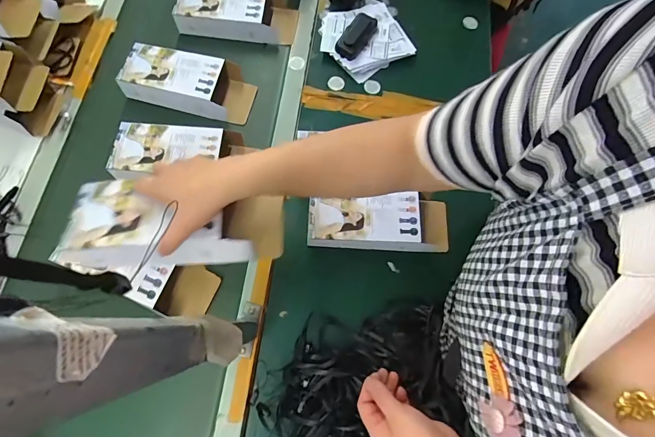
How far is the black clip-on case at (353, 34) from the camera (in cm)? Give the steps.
Opposite edges: (370, 16), (341, 57)
Physical span ≈ 10.7 cm
Span in pixels = sqrt((370 - 341)^2 + (57 - 16)^2) = 50 px
Focal length ≈ 350 px
Distance from the camera = focal length * physical span / span in pixels = 350 * 10.7 / 50 = 74.9 cm
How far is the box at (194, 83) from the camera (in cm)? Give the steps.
Opposite edges: (123, 64), (255, 98)
Physical span ≈ 27.5 cm
Span in pixels = sqrt((255 - 123)^2 + (98 - 64)^2) = 136 px
Distance from the camera = focal length * physical span / span in pixels = 350 * 27.5 / 136 = 70.8 cm
